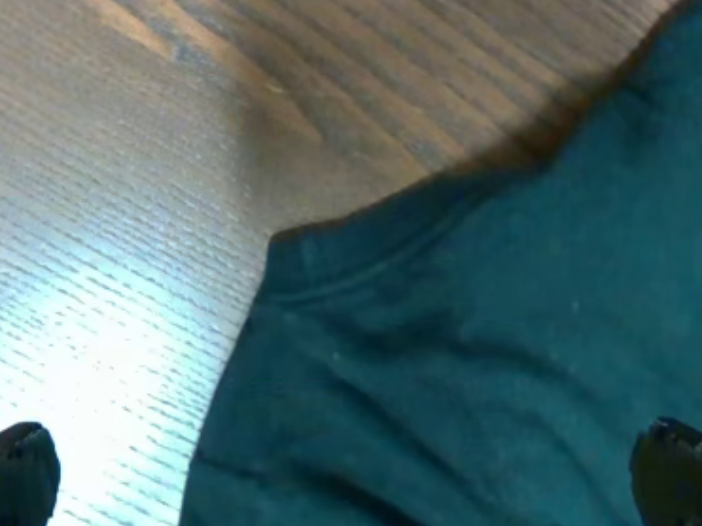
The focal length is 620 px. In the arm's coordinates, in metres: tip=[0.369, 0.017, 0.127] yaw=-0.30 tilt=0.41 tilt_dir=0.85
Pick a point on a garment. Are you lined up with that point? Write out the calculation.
Garment: pixel (693, 275)
Spot straight below the gripper: (281, 294)
Offset right in the picture: about 0.169 m
Offset up in the picture: about 0.004 m
Picture right, in the arm's axes = (cos(yaw), sin(yaw)) = (cos(-0.30), sin(-0.30)) = (0.955, -0.296)
Picture up, in the arm's axes = (-sin(yaw), cos(yaw)) = (0.296, 0.955)
Move = offset right * picture right + offset up * picture up = 0.169 * (0.955, -0.296) + 0.004 * (0.296, 0.955) = (0.163, -0.046) m
Target = tip + move = (0.369, 0.017) + (0.163, -0.046) = (0.532, -0.029) m
Distance to move = sqrt(0.163^2 + (-0.046)^2) = 0.169 m
Lined up (within 0.02 m)? 0.169 >= 0.02, so no
